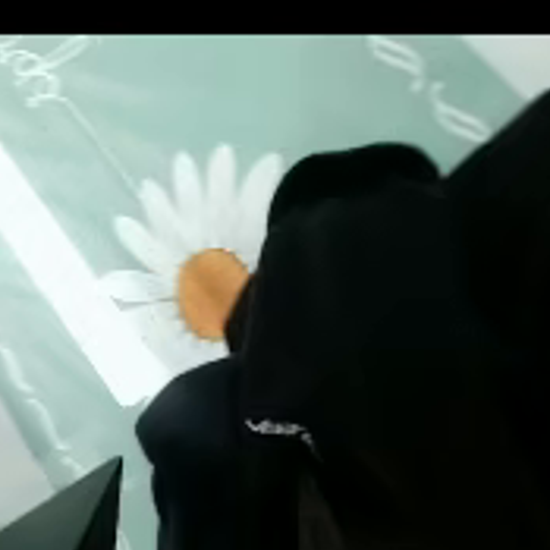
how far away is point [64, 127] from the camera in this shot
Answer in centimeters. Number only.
35.3
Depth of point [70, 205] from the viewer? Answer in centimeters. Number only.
35.1
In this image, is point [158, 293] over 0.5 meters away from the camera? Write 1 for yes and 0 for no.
0
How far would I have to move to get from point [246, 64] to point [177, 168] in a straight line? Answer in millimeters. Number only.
52
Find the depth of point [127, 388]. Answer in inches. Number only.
13.0
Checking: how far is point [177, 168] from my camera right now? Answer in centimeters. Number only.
32.0
